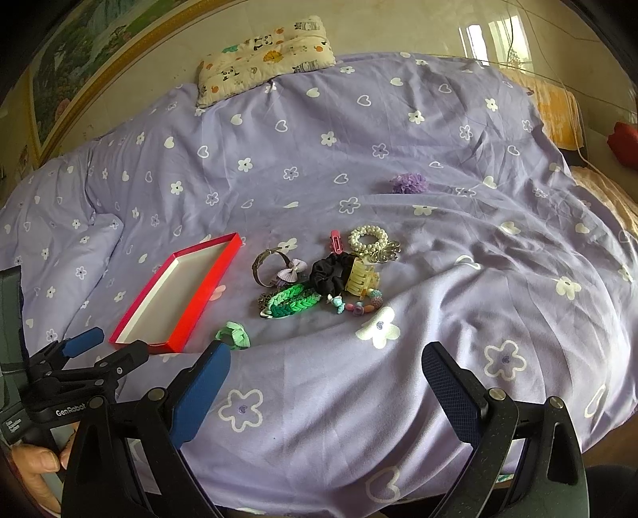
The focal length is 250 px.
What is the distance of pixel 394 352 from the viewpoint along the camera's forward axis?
0.20m

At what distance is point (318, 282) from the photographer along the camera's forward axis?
11.19 inches

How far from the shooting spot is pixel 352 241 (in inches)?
14.30

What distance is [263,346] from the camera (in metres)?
0.22

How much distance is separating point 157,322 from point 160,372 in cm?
19.0

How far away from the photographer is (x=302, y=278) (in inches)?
13.11

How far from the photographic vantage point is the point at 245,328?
0.932 ft

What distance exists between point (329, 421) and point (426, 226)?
0.29m

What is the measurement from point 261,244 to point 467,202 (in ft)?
1.30

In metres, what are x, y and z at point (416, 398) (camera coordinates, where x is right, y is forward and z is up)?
(0.072, 0.166, -0.099)

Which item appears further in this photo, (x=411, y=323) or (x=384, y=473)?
(x=411, y=323)

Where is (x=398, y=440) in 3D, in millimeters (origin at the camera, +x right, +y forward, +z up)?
(56, 149, -126)

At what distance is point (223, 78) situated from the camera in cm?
54.7

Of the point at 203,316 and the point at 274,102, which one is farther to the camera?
the point at 274,102

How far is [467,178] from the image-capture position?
48.1 centimetres

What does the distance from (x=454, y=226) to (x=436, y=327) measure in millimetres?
189

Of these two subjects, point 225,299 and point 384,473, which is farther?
point 225,299

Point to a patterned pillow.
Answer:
[265,54]
